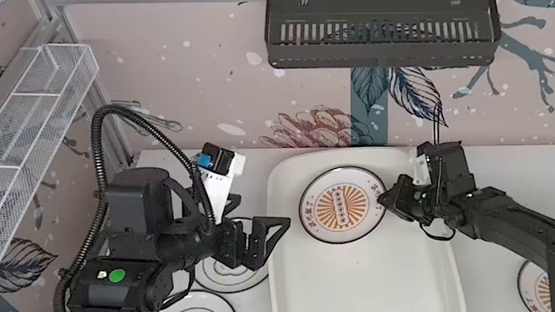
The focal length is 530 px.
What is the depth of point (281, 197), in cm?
112.3
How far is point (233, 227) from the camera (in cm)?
63.3
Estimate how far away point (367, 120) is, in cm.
121.6
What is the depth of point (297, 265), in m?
1.038
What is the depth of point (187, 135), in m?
1.236
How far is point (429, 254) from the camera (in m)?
1.046
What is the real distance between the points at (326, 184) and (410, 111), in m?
0.288
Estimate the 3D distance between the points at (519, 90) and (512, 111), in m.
0.060
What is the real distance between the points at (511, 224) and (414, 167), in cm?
39.6
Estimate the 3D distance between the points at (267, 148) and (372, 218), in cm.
39.2
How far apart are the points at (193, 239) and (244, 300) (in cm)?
40.1
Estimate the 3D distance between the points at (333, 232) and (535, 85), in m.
0.554
